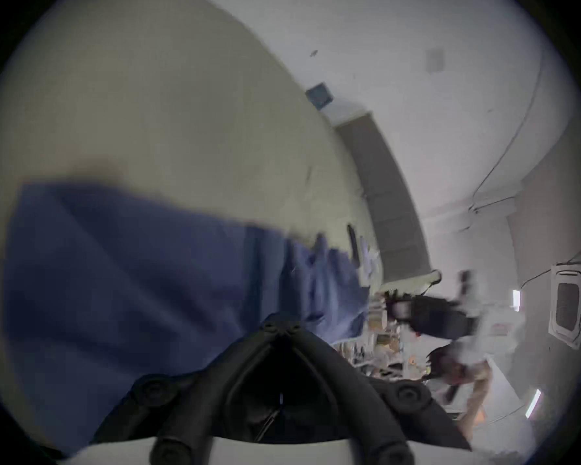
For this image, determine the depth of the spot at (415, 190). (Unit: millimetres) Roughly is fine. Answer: 2515 mm
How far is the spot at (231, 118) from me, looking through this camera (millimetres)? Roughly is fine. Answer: 205 mm
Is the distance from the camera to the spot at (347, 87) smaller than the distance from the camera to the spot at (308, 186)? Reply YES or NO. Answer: NO
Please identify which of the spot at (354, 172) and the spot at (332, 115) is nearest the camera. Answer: the spot at (354, 172)
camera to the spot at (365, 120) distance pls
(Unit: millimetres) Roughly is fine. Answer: 1086 mm
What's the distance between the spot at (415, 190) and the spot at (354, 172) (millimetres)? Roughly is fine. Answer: 2307 mm
